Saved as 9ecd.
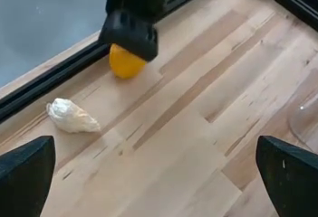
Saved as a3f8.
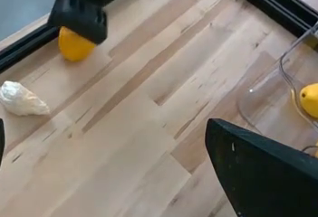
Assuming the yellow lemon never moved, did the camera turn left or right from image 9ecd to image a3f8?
right
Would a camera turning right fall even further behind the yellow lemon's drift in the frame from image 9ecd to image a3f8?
yes
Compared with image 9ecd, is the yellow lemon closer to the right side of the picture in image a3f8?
no
